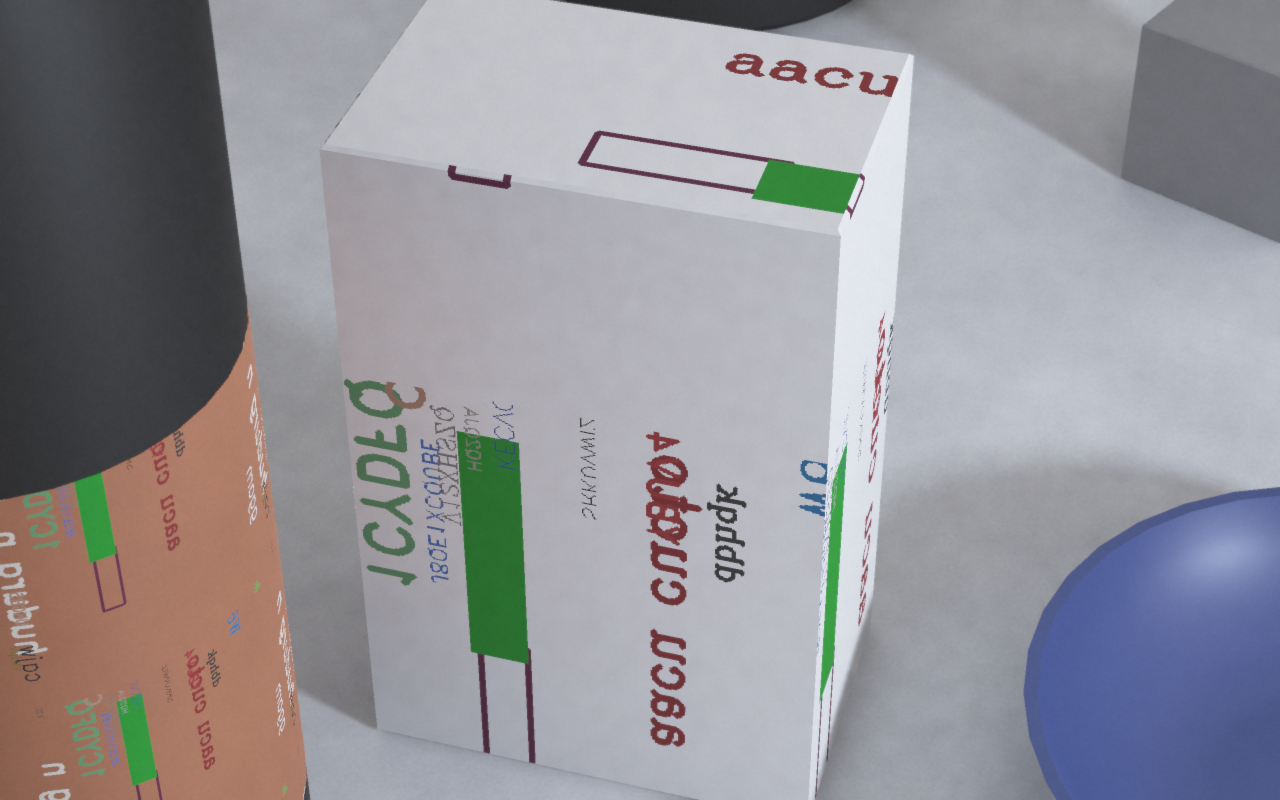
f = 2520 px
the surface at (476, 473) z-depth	0.511 m
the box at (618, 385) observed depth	0.486 m
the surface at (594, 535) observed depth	0.513 m
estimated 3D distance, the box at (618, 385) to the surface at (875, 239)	0.058 m
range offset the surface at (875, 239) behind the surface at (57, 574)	0.080 m
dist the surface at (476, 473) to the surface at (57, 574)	0.119 m
